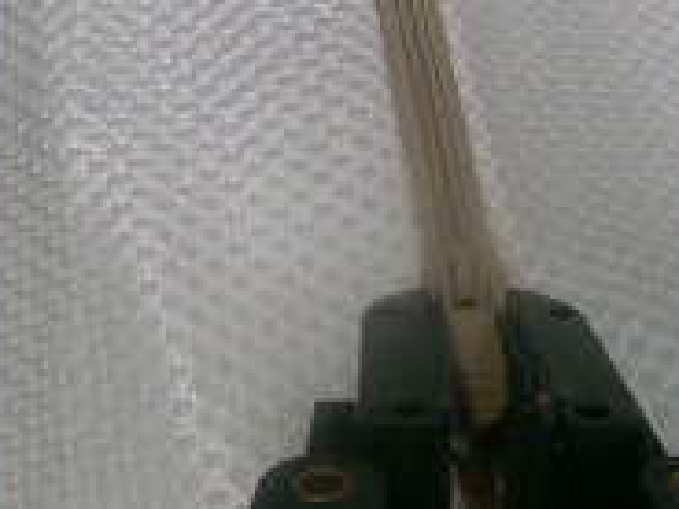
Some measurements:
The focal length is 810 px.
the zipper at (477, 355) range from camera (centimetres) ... 9.5
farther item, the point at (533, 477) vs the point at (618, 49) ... point at (618, 49)
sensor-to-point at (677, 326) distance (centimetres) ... 13.3
